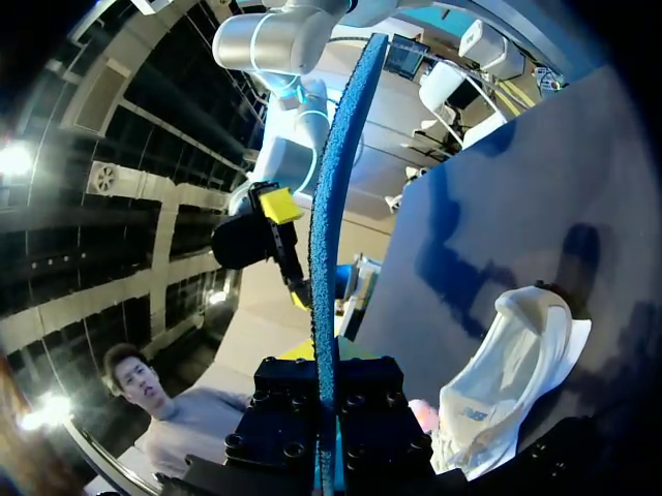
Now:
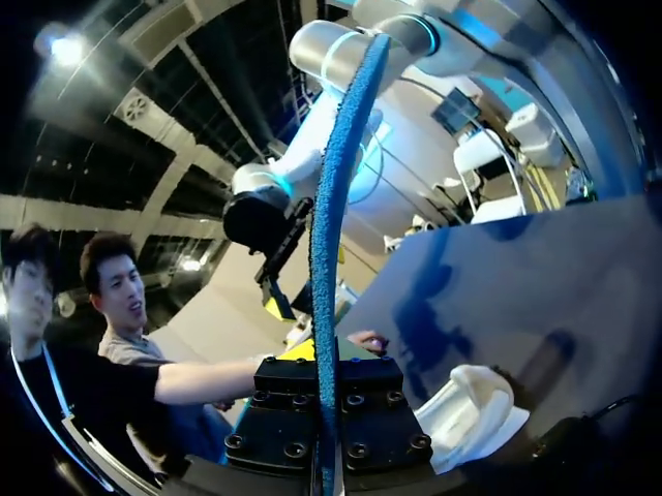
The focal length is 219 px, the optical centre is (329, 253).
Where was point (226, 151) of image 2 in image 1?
[206, 180]
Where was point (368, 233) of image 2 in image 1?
[369, 200]
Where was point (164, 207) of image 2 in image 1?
[170, 254]
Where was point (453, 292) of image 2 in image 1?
[469, 224]
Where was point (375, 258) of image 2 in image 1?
[384, 222]
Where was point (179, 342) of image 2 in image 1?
[232, 372]
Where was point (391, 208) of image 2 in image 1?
[382, 169]
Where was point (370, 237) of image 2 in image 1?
[373, 203]
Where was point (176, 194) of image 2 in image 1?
[176, 239]
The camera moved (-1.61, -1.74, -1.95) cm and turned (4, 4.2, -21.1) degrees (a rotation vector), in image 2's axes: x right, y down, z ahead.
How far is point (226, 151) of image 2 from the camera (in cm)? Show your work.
In image 1: (206, 180)
Lens distortion: too large to triangulate
Estimated depth: about 420.8 cm
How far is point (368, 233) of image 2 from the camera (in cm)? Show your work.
In image 1: (369, 200)
Lens distortion: small
Without the rotation = (369, 200) rotated by (-4, -4.2, 21.1) degrees = (366, 231)
Parallax in x = 366 - 368 = -2 px, too small to triangulate
Estimated depth: about 215.7 cm
